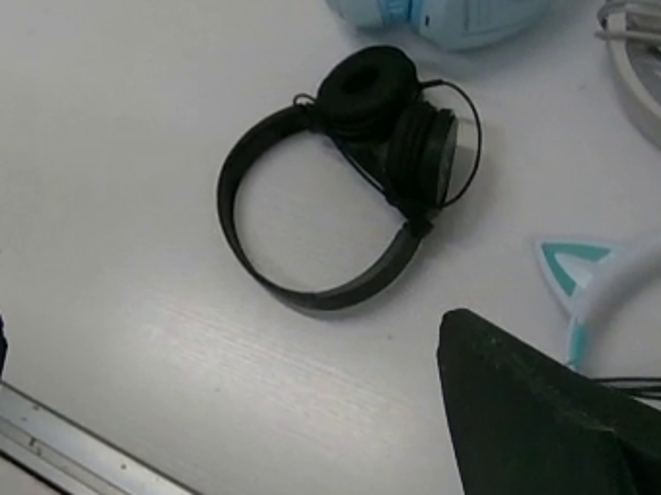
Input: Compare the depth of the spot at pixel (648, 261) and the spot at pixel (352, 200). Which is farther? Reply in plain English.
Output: That would be the spot at pixel (352, 200).
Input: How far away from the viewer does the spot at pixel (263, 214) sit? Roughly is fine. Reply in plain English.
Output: 0.53 m or so.
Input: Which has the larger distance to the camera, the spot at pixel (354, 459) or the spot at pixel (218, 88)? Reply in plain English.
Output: That's the spot at pixel (218, 88).
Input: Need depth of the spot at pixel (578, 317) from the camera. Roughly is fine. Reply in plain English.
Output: Close to 0.43 m.
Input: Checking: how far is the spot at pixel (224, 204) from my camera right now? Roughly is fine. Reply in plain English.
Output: Estimated at 0.52 m.
